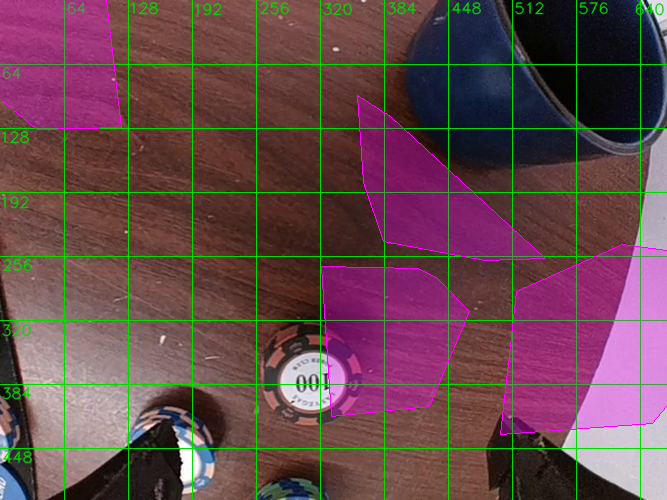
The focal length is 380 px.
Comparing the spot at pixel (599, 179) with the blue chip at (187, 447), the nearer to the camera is the blue chip at (187, 447).
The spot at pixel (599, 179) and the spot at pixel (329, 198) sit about seventeen centimetres from each other.
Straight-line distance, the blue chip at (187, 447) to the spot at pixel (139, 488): eight centimetres.
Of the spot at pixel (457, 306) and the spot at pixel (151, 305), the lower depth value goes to the spot at pixel (151, 305).
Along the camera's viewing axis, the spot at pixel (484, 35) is nine centimetres out.
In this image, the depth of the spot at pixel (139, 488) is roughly seven centimetres.
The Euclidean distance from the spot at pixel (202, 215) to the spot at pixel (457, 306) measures twelve centimetres.
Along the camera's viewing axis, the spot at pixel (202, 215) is fifteen centimetres out.
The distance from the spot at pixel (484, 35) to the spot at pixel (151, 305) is sixteen centimetres.
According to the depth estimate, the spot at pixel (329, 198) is sixteen centimetres from the camera.
